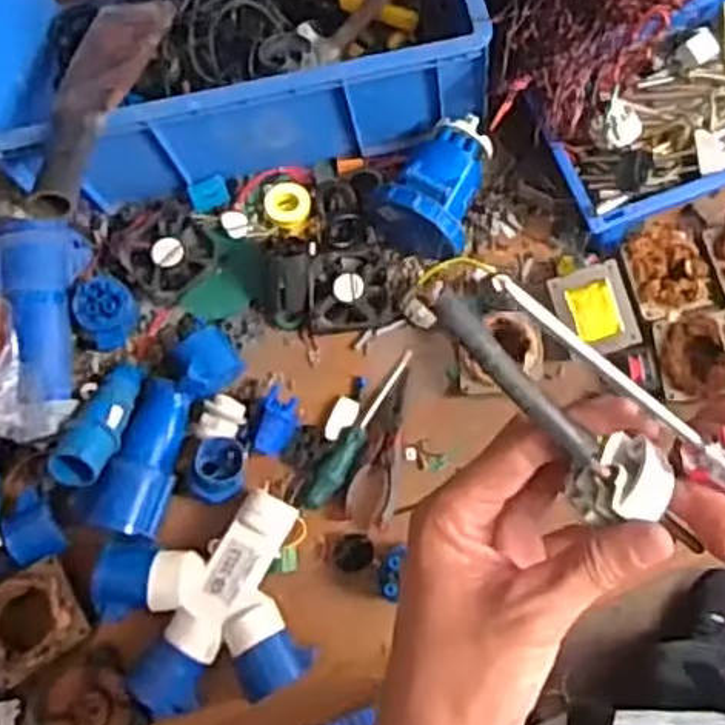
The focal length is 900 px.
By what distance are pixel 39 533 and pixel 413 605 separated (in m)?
0.645

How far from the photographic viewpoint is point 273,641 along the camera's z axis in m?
0.850

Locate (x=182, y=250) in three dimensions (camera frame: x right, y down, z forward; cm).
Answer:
(-17.5, -11.9, 93.6)

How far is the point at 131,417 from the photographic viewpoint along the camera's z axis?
2.953ft

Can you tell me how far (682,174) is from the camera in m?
0.869

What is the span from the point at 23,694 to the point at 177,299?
0.367m

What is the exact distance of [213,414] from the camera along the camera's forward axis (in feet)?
2.967

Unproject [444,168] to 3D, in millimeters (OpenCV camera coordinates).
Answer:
(83, -196, 876)

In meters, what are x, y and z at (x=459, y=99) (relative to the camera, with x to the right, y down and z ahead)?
(0.102, -0.275, 0.899)

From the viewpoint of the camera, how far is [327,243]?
3.128 ft

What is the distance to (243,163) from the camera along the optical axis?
96.1cm

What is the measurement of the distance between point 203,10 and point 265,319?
346 millimetres

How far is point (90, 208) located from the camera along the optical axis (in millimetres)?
987

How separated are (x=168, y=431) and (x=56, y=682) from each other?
0.227m

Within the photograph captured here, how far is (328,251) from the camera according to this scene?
952 mm

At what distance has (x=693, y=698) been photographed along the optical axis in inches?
30.01

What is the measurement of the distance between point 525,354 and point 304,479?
24.5 centimetres
